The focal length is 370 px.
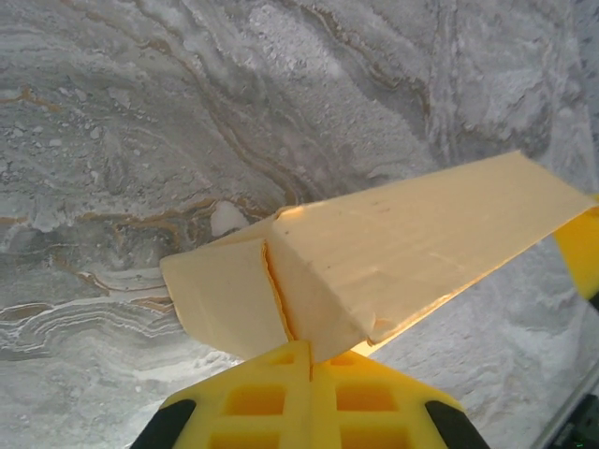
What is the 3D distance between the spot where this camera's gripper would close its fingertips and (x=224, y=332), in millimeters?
57

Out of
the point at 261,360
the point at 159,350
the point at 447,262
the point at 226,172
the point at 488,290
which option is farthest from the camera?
the point at 488,290

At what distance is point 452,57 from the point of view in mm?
329

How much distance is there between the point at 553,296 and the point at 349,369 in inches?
17.65

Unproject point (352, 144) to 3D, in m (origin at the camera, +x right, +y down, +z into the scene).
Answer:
(0.033, -0.055, 0.250)

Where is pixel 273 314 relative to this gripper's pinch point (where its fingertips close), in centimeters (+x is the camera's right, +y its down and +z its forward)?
(-1.0, -1.0, 1.0)

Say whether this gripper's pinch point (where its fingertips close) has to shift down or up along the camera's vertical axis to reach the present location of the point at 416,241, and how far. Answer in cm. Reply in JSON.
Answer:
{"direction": "up", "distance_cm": 3.0}

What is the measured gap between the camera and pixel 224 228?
0.193m

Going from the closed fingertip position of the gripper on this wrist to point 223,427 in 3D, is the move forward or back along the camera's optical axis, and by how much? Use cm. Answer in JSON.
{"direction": "back", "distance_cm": 3.6}

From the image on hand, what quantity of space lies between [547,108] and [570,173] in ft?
0.307

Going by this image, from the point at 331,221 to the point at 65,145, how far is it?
0.407 ft

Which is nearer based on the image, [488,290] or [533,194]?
[533,194]

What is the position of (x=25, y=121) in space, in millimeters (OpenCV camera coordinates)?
(-112, -42, 146)

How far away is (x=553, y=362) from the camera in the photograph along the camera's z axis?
41.0cm

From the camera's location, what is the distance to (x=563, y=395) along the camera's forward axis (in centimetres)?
42.1

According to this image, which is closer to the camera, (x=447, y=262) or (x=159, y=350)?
(x=447, y=262)

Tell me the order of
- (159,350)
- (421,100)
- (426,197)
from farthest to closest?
1. (421,100)
2. (159,350)
3. (426,197)

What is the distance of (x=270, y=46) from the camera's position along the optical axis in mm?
216

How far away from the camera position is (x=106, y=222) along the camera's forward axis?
161mm

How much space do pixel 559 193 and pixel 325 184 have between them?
12.5 cm

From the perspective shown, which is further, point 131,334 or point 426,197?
point 131,334

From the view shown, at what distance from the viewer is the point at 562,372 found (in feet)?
1.388

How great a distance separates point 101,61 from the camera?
0.163 m

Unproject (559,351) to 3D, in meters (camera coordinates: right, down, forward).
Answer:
(0.296, 0.147, 0.422)

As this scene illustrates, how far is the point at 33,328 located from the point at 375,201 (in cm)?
14.1

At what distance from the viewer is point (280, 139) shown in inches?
8.53

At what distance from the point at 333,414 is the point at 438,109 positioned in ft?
0.998
